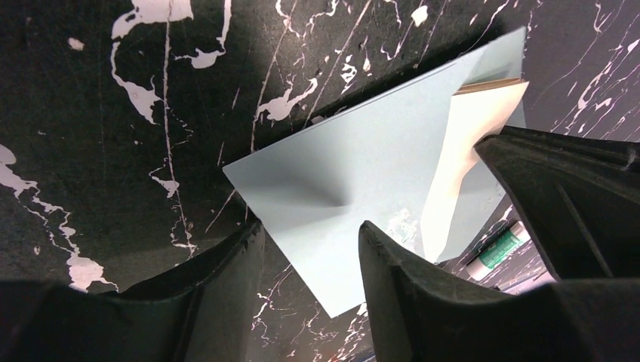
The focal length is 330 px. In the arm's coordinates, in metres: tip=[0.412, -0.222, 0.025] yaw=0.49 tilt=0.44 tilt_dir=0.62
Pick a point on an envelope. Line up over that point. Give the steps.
Envelope: at (374, 166)
Spot straight below the gripper: (302, 211)
Error right in the image ≈ 0.037 m
Error up in the image ≈ 0.016 m
Image right, in the arm's axes = (cos(yaw), sin(yaw)) = (cos(0.49), sin(0.49)) = (0.882, 0.471)
Image up, in the arm's axes = (-sin(yaw), cos(yaw)) = (-0.471, 0.882)
Move = error right × image right + error up × image up = 0.037 × (0.882, 0.471) + 0.016 × (-0.471, 0.882) = (0.025, 0.032) m
Goal = tip + move = (0.412, -0.222) + (0.025, 0.032) = (0.437, -0.190) m
Distance to move = √(0.025² + 0.032²) = 0.041 m
Lined up before moving (within 0.02 m)? 0.041 ≥ 0.02, so no
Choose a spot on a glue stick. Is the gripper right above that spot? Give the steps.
Glue stick: at (514, 237)
Spot straight below the gripper: (302, 211)
Error right in the image ≈ 0.236 m
Error up in the image ≈ -0.165 m
Image right, in the arm's axes = (cos(yaw), sin(yaw)) = (cos(0.49), sin(0.49)) = (0.882, 0.471)
Image up, in the arm's axes = (-sin(yaw), cos(yaw)) = (-0.471, 0.882)
Move = error right × image right + error up × image up = 0.236 × (0.882, 0.471) + (-0.165) × (-0.471, 0.882) = (0.286, -0.034) m
Goal = tip + move = (0.412, -0.222) + (0.286, -0.034) = (0.698, -0.256) m
Distance to move = √(0.286² + (-0.034)²) = 0.288 m
Lined up (within 0.02 m)? 0.288 ≥ 0.02, so no
